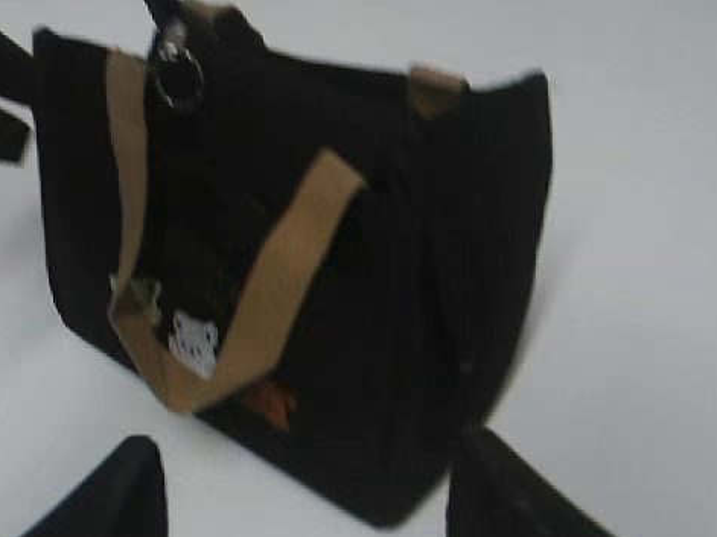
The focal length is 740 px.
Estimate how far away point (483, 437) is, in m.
0.118
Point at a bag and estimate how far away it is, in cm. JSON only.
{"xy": [294, 241], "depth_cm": 31.8}
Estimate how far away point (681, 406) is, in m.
0.429
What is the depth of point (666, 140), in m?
0.565
